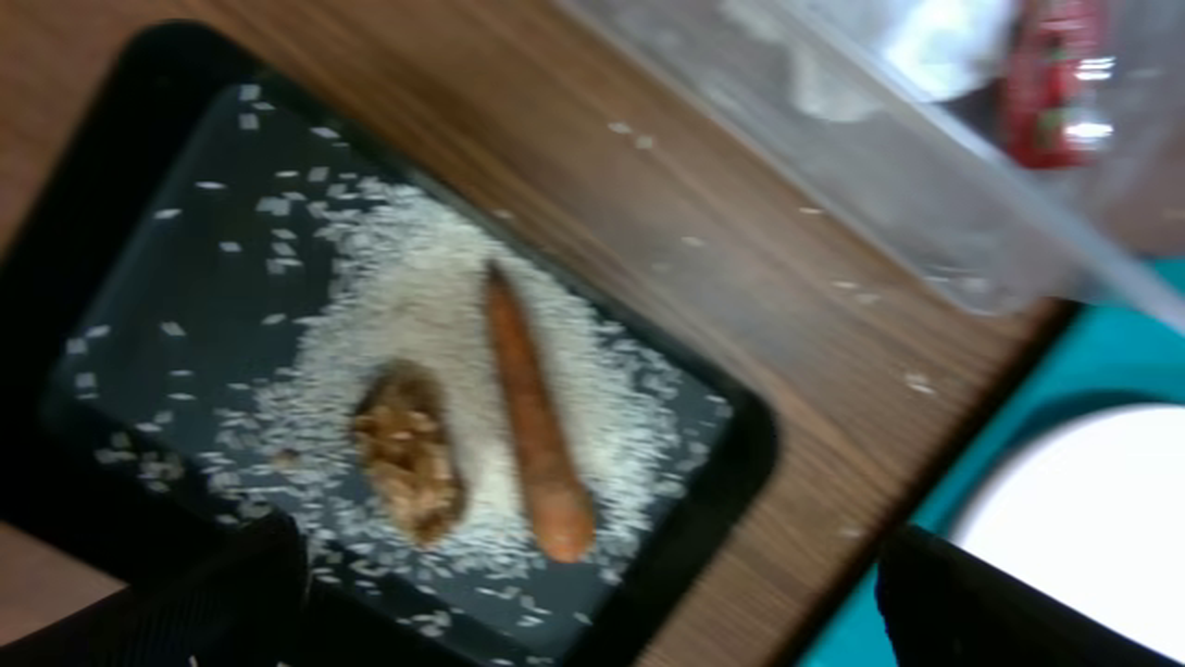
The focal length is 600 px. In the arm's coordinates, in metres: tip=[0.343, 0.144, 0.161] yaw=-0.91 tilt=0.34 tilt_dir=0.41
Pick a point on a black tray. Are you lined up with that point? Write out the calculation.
Black tray: pixel (97, 269)
Where the gripper would land: (558, 366)
Gap right in the image ≈ -0.178 m
Gap up in the image ≈ 0.040 m
Image right, in the arm's axes = (cos(yaw), sin(yaw)) = (cos(-0.91), sin(-0.91)) = (0.614, -0.790)
Image up, in the arm's axes = (-sin(yaw), cos(yaw)) = (0.790, 0.614)
Move = gap right × image right + gap up × image up = -0.178 × (0.614, -0.790) + 0.040 × (0.790, 0.614) = (-0.078, 0.165) m
New position = tip + move = (0.343, 0.144) + (-0.078, 0.165) = (0.265, 0.309) m
Distance to move = √((-0.078)² + 0.165²) = 0.183 m
Lined up (within 0.02 m)? 0.183 ≥ 0.02, so no
